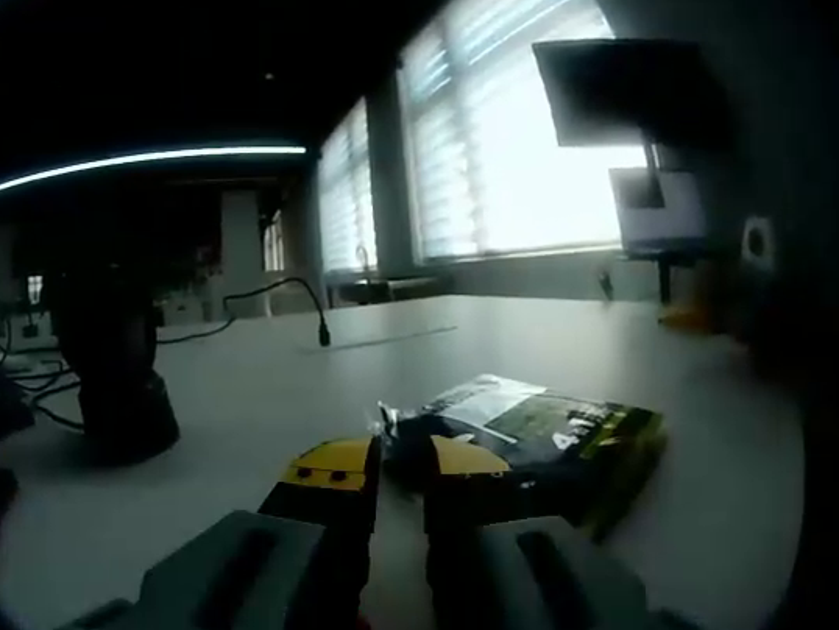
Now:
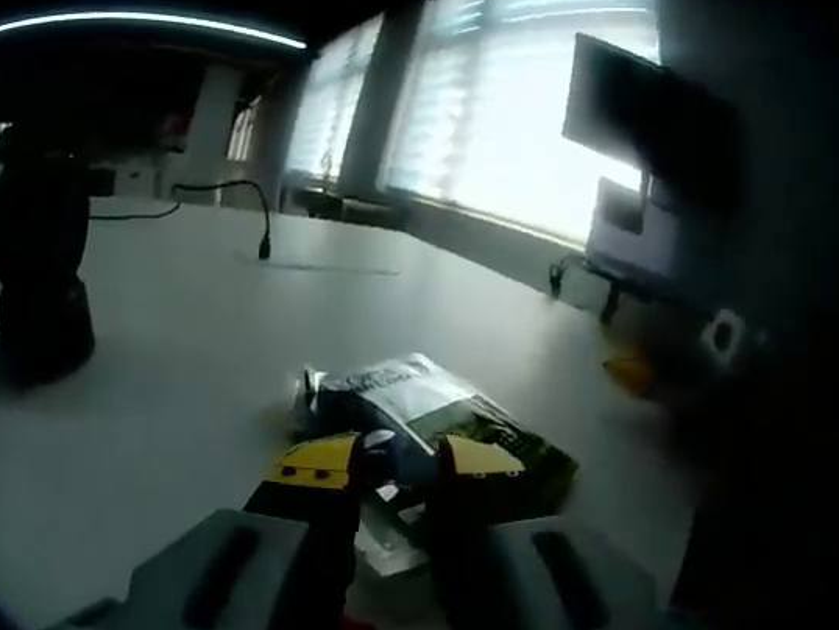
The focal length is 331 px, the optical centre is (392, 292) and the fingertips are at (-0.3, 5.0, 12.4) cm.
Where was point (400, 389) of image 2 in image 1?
[473, 402]
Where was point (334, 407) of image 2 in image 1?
[418, 430]
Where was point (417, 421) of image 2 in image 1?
[494, 421]
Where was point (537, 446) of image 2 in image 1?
[614, 413]
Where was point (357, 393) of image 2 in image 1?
[434, 414]
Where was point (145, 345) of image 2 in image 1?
[227, 425]
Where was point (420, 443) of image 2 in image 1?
[501, 437]
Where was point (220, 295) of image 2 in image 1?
[291, 378]
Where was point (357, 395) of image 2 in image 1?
[435, 415]
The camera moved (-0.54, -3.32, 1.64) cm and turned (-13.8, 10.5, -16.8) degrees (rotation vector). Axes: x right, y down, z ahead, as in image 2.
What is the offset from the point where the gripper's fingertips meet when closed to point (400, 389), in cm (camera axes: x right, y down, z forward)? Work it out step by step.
Match in image 1: (473, 402)
Lens distortion: too large to triangulate
Depth ≈ 21.2 cm
Right of the camera ≈ 0.5 cm
Down from the camera ≈ 6.4 cm
Offset = (right, down, depth) - fingertips = (0.5, 6.4, 21.2) - (-0.3, 5.0, 12.4) = (0.8, 1.4, 8.8) cm
Between the fingers? no
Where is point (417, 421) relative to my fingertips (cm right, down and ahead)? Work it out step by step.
Match in image 1: (494, 421)
Lens distortion: too large to triangulate
Depth ≈ 18.4 cm
Right of the camera ≈ 1.4 cm
Down from the camera ≈ 7.6 cm
Offset = (right, down, depth) - fingertips = (1.4, 7.6, 18.4) - (-0.3, 5.0, 12.4) = (1.7, 2.6, 6.0) cm
Between the fingers? no
